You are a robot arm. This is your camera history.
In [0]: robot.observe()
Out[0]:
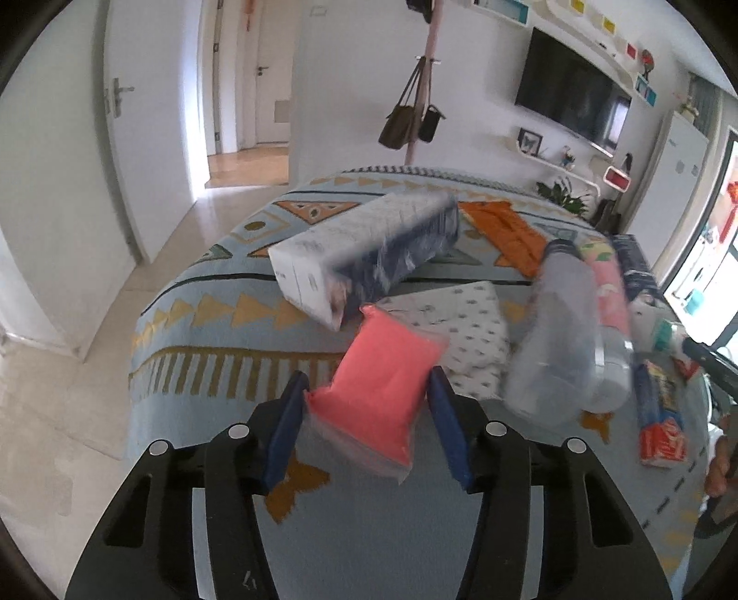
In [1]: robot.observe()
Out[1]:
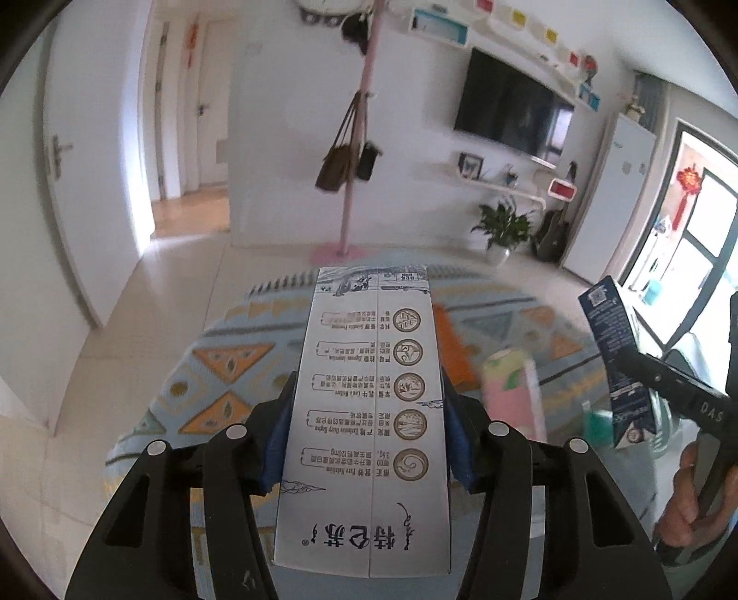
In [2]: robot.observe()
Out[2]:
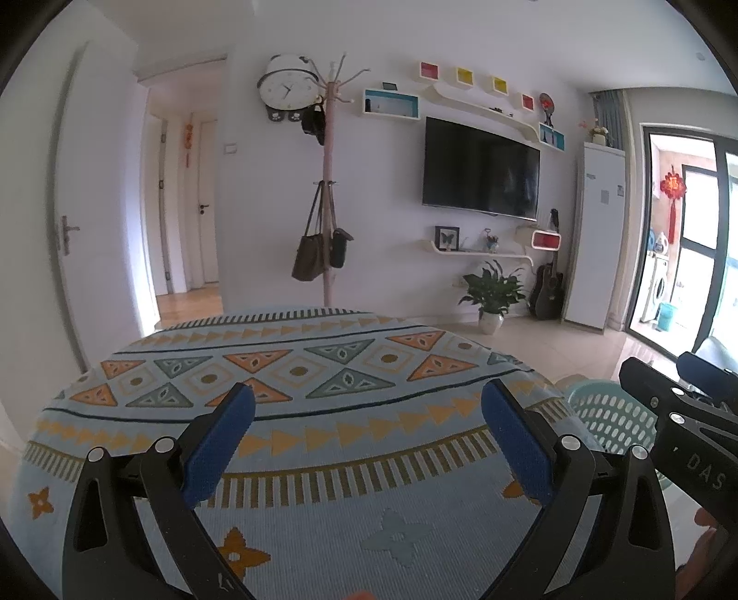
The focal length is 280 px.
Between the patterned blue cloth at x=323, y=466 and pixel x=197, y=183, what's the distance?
332.2 centimetres
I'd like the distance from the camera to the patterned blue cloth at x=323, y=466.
18.2 centimetres
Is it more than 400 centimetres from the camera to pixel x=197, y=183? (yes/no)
No
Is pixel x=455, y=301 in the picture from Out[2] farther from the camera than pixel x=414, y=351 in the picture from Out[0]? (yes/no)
Yes
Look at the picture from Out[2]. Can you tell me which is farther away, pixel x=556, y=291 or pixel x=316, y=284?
Pixel x=556, y=291
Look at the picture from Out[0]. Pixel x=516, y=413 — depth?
13.7 centimetres
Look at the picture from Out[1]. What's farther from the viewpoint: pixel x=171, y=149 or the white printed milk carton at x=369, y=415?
Pixel x=171, y=149
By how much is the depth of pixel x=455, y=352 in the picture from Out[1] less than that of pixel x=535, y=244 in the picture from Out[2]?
165.5 centimetres
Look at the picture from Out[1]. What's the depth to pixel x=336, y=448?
8.6 centimetres
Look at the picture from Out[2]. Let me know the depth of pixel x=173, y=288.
270.6 centimetres
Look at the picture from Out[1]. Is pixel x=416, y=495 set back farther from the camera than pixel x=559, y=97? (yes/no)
No
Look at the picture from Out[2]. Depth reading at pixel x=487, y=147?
165.3 centimetres
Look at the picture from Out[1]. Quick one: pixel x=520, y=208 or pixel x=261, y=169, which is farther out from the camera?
Pixel x=520, y=208
